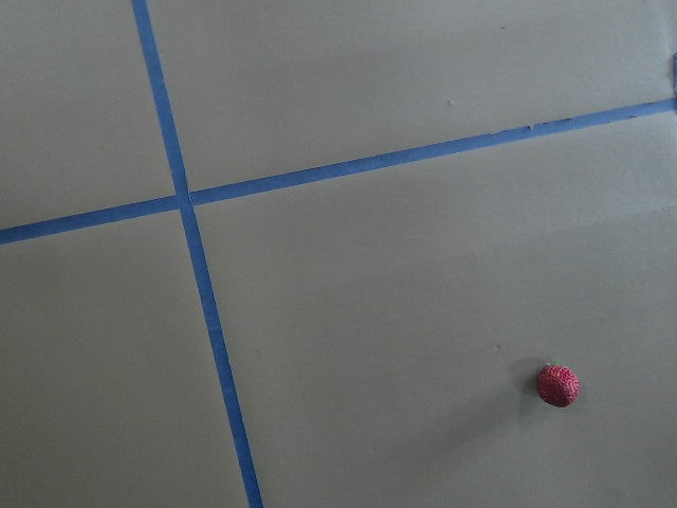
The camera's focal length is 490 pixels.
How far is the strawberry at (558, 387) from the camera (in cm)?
35.9
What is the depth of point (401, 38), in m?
0.36
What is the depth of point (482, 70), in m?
0.37
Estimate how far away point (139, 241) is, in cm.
34.3
